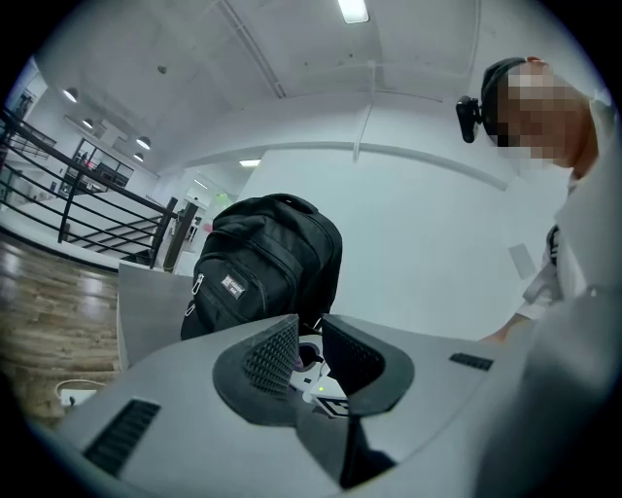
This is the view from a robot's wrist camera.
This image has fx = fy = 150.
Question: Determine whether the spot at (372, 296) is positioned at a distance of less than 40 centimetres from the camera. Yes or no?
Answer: no

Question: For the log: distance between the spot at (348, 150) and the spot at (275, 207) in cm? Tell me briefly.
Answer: 112.0 centimetres or so.

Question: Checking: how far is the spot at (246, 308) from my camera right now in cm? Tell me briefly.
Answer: 22.2 centimetres, roughly.

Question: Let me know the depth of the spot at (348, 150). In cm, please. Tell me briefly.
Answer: Roughly 108.0 centimetres.

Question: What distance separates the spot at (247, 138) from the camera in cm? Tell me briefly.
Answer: Roughly 165.7 centimetres.

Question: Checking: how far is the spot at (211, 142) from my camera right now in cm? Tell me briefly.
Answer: The camera is 217.9 centimetres from the spot at (211, 142).

